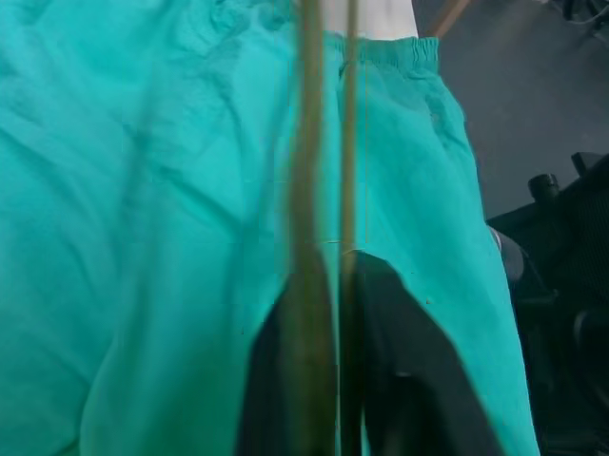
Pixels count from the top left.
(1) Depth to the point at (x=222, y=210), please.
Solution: about 14.9 cm
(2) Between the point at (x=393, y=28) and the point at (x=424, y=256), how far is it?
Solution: about 24.1 cm
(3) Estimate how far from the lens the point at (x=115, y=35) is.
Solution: about 18.8 cm
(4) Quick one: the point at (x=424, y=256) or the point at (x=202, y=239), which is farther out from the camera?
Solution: the point at (x=424, y=256)
